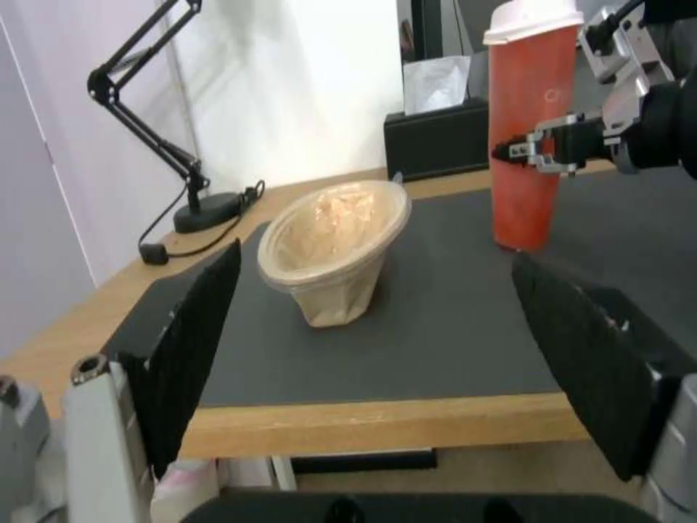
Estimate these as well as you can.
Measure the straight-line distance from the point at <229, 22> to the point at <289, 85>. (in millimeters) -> 173
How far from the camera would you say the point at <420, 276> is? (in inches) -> 15.6
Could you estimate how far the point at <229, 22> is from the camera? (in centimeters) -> 82.0
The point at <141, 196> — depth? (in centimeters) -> 93.4
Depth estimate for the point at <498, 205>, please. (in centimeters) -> 38.9
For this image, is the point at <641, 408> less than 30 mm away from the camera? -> No
